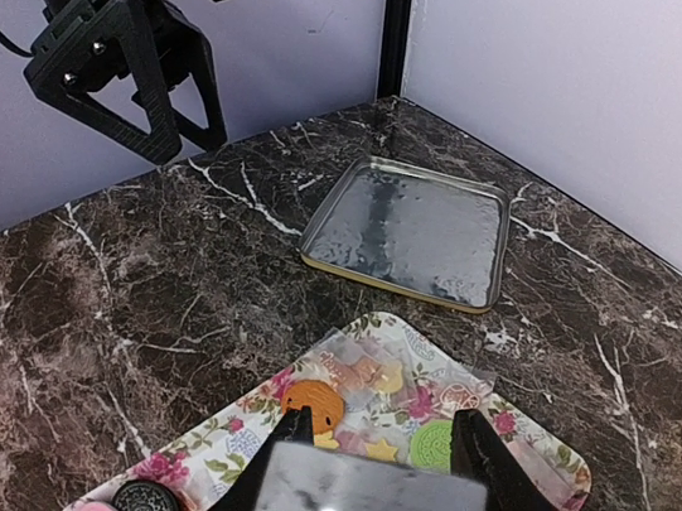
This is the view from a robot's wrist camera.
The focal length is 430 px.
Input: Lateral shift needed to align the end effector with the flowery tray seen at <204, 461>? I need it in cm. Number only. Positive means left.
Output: 11.4
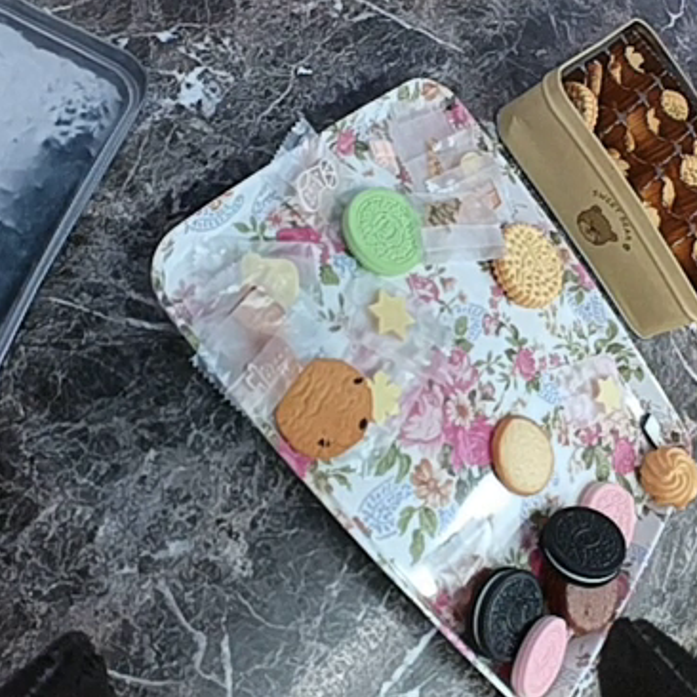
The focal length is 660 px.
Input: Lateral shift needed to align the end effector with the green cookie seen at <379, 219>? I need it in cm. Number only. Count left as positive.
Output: -1.3
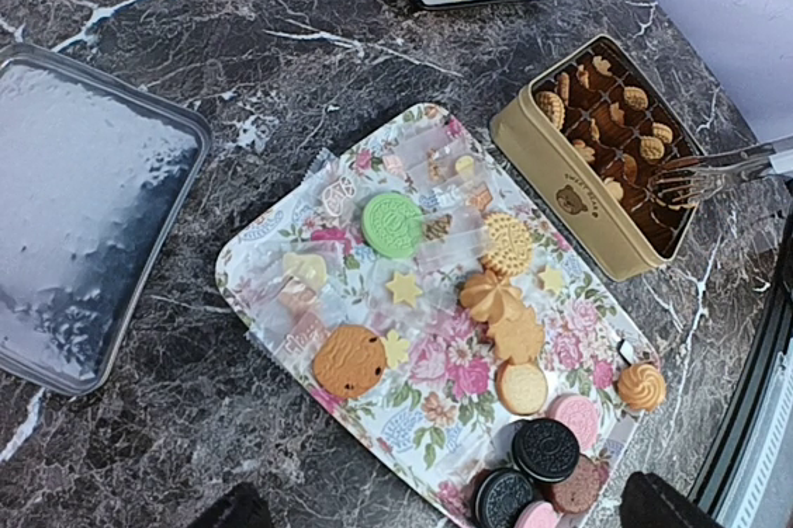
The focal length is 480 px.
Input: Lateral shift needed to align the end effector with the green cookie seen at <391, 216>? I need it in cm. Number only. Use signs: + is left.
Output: 3.3
